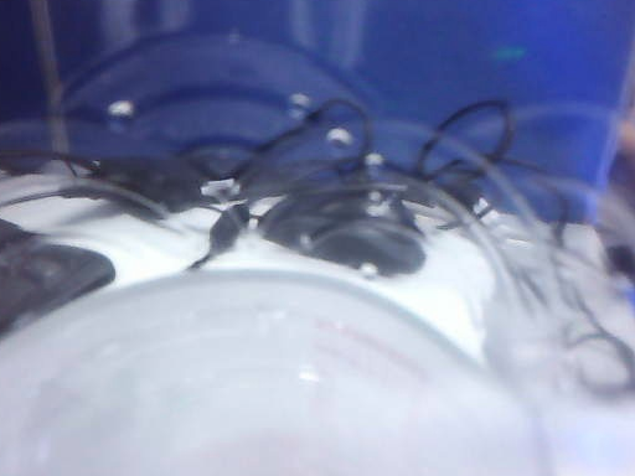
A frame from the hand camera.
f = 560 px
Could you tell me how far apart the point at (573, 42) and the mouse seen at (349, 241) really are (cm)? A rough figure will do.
31

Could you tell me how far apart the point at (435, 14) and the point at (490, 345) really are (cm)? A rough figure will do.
33

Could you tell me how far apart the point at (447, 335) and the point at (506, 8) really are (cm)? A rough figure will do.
34

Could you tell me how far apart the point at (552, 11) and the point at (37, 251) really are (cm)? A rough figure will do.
44

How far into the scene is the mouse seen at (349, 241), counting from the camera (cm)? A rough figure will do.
33

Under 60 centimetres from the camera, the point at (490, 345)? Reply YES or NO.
YES

